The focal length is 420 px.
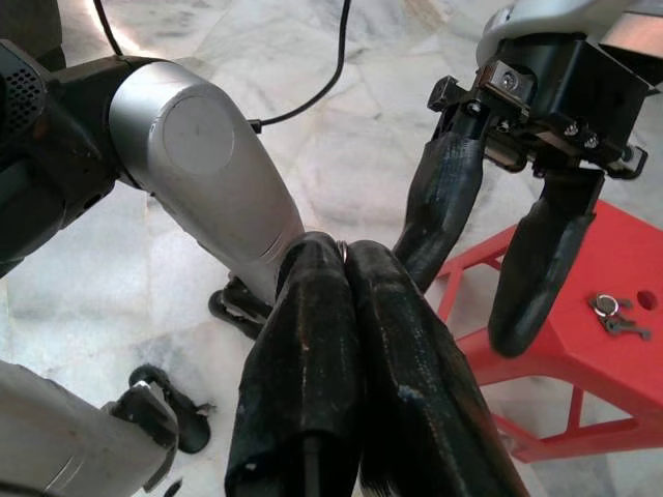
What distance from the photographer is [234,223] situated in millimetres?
304

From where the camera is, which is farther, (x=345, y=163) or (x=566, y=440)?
(x=345, y=163)

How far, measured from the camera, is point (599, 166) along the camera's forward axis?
16.3cm

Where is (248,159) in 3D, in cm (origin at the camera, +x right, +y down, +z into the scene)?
(-5.8, -5.8, 28.8)

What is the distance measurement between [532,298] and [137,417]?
1.259 feet

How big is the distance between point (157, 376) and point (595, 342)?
636 mm

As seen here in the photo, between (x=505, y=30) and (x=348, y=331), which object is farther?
(x=505, y=30)

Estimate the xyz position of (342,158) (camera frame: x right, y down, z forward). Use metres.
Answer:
(0.029, -0.206, 1.019)

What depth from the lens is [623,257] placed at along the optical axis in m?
0.53

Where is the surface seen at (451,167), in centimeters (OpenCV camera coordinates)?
(4.3, -2.7, 14.7)

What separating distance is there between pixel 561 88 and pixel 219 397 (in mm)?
702

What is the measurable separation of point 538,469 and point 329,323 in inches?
37.40

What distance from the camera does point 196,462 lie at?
2.167ft

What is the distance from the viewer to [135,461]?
356mm

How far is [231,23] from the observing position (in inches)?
45.01

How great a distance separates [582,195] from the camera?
0.535 feet

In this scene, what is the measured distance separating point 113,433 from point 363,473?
0.35 m

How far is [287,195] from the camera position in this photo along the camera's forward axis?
0.35 m

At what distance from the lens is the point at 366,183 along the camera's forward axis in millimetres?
994

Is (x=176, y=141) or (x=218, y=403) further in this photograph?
(x=218, y=403)

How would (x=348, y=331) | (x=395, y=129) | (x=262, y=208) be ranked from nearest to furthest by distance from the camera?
1. (x=348, y=331)
2. (x=262, y=208)
3. (x=395, y=129)

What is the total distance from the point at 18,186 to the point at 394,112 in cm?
100.3

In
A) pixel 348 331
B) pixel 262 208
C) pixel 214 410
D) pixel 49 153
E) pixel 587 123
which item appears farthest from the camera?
pixel 214 410
